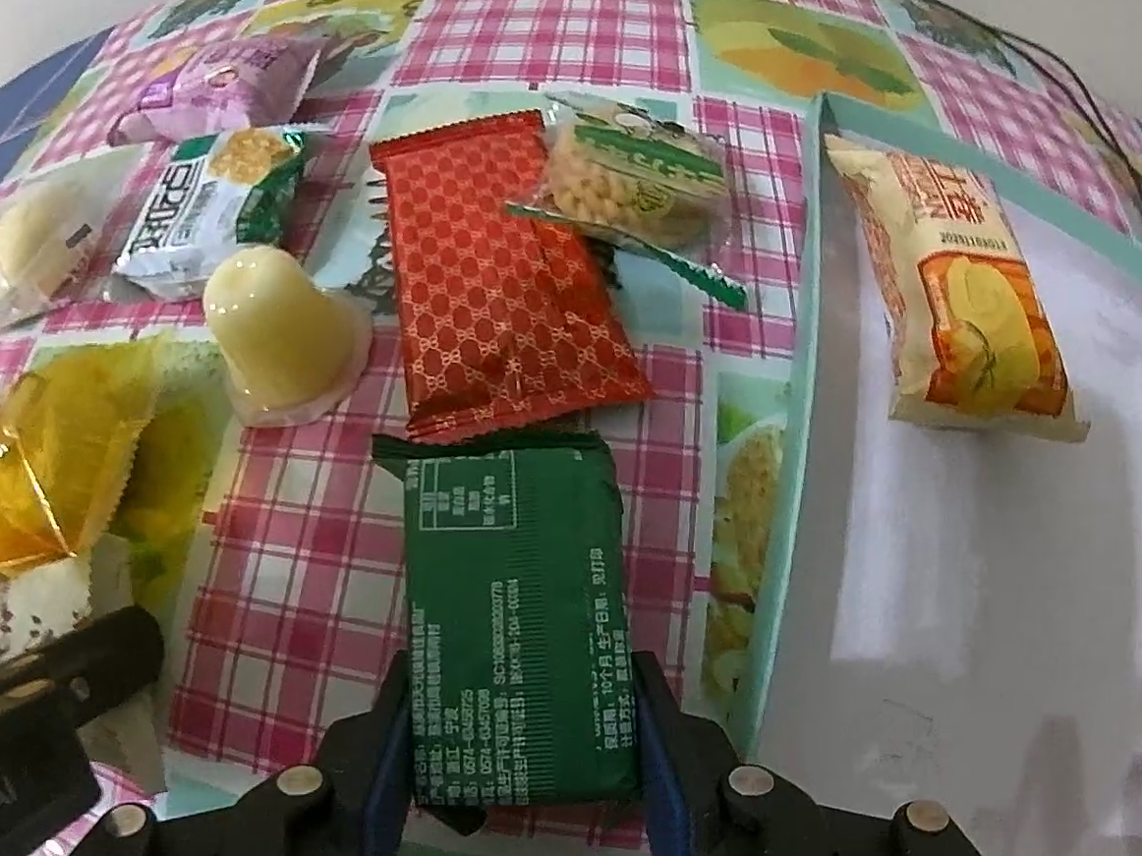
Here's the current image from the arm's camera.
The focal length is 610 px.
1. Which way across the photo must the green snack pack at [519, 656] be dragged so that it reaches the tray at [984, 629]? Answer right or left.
right
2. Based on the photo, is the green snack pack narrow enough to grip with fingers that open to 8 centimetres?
Yep.
